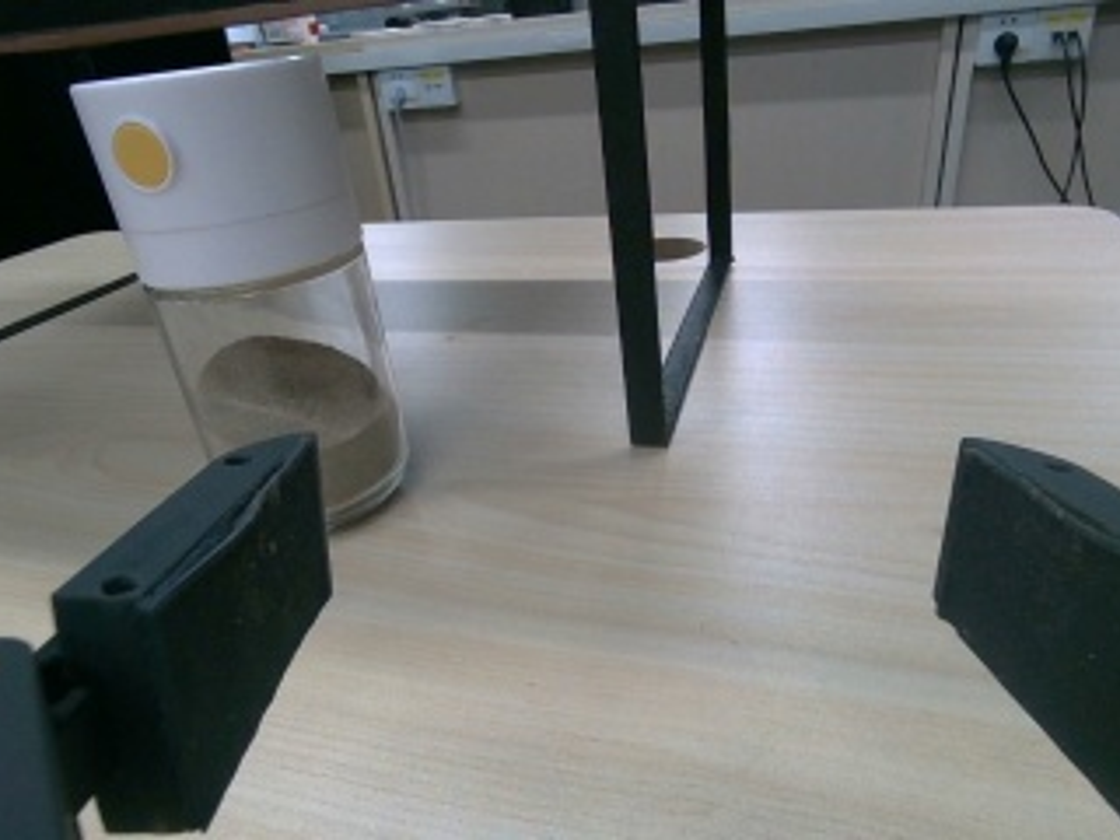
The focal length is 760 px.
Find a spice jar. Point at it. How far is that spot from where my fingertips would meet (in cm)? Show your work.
Where the fingertips would meet: pixel (619, 465), depth ≈ 11.2 cm
Spice jar: pixel (246, 278), depth ≈ 23.8 cm
Forward = object depth - fingertip depth = 23.8 - 11.2 = 12.6 cm
Right of the fingertips ≈ -10.7 cm
Down from the fingertips ≈ -5.1 cm
Straight-line distance = √(forward² + right² + down²) = √(12.6² + (-10.7)² + (-5.1)²) = 17.3 cm
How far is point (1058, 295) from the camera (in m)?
0.42
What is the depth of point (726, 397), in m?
0.35
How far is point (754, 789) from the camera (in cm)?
17.6
